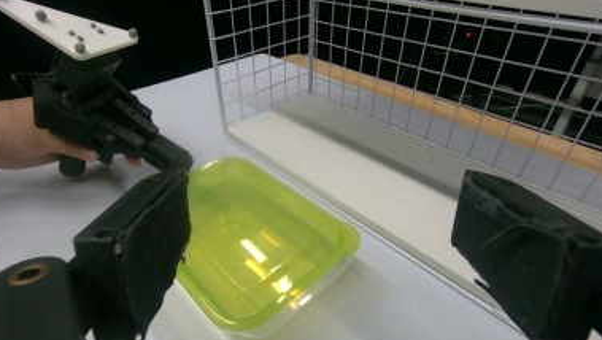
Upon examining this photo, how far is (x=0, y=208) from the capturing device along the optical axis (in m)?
0.325

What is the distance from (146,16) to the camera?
851mm

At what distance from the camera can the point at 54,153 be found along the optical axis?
300 millimetres

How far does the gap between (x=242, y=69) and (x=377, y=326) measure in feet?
1.675

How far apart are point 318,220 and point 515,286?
19.5 cm

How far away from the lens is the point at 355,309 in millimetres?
247

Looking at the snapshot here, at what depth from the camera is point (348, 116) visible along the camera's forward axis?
451mm

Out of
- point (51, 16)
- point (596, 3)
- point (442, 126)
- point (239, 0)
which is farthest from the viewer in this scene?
point (239, 0)

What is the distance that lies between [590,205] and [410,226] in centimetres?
16.7

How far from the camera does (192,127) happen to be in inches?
17.92

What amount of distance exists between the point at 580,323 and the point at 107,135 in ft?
0.963

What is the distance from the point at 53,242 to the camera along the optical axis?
11.54 inches

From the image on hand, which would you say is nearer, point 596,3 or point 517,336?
point 596,3

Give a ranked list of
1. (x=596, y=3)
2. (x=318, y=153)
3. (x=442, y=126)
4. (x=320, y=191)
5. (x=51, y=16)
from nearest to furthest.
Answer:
(x=596, y=3) → (x=51, y=16) → (x=320, y=191) → (x=318, y=153) → (x=442, y=126)

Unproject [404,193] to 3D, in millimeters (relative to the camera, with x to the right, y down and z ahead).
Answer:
(97, 22, 328)

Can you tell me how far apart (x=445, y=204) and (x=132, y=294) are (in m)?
0.299

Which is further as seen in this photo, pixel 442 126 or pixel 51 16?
pixel 442 126

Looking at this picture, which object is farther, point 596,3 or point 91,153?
point 91,153

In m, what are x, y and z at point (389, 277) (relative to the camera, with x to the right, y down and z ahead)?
(0.069, 0.083, 0.269)

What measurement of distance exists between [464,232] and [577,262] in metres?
0.030

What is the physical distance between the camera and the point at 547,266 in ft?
0.224

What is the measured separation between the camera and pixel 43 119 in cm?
26.0

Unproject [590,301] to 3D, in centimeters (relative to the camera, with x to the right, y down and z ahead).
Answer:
(5.4, 2.5, 6.6)
